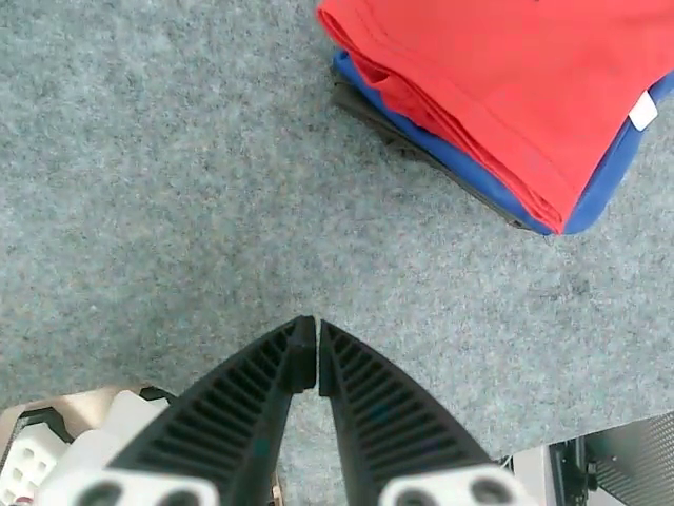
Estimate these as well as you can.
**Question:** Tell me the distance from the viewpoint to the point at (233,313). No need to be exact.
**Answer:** Roughly 10 in.

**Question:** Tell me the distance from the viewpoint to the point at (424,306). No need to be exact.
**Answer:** Roughly 11 in.

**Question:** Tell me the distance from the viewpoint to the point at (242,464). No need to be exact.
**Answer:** Roughly 3 in.

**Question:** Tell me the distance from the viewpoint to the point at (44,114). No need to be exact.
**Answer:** Roughly 8 in.

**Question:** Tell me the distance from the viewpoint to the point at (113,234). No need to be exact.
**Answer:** Roughly 9 in.

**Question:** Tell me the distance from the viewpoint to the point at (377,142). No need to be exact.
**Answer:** Roughly 10 in.

